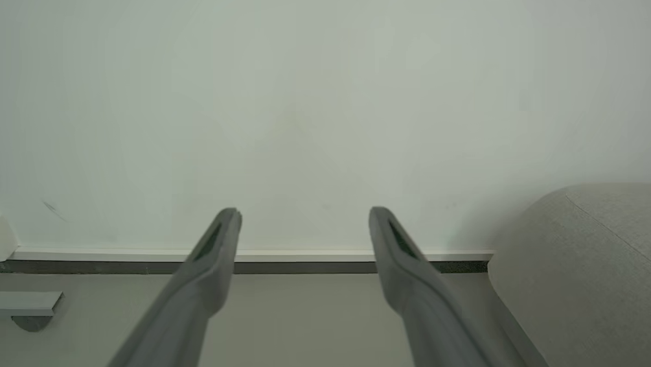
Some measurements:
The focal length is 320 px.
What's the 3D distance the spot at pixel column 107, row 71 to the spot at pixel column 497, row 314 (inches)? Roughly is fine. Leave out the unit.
34
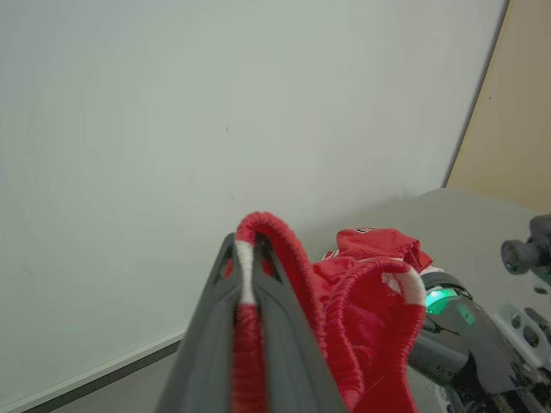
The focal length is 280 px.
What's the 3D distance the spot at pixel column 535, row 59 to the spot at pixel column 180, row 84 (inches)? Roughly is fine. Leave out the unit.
60
